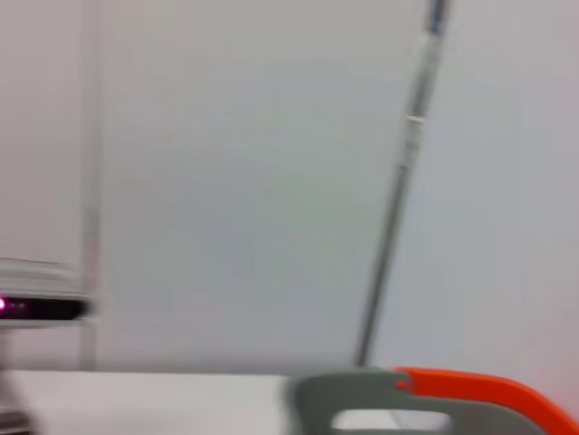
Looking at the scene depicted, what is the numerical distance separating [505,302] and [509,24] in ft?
1.10

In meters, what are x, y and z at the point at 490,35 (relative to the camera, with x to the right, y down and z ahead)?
(0.240, -0.226, 0.678)

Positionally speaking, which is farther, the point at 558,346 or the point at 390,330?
the point at 390,330

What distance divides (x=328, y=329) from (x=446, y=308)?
6.73 inches

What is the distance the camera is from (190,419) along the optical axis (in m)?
0.66

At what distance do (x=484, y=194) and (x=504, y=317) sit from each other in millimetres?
164

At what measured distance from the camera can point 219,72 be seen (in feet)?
2.04

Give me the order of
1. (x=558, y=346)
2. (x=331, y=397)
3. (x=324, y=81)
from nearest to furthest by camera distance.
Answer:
(x=331, y=397)
(x=558, y=346)
(x=324, y=81)

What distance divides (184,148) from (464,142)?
0.36 m

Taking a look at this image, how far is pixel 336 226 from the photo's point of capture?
2.426ft

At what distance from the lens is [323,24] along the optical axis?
62.8 centimetres

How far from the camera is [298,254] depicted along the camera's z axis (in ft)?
2.44

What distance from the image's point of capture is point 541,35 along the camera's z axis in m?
0.66

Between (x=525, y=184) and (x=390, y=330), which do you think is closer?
(x=525, y=184)

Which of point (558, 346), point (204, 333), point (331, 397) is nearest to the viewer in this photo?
point (331, 397)

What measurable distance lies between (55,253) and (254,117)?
28.8 cm

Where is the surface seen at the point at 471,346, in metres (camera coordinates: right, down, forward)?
(0.213, 0.153, 0.667)

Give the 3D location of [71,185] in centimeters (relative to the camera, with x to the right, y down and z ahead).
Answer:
(-25.6, -4.0, 63.4)

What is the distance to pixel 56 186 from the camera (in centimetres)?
63.0

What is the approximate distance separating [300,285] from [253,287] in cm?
6.7

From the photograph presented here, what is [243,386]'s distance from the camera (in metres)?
0.74

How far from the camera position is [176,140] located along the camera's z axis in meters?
0.64

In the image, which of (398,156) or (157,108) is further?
(398,156)
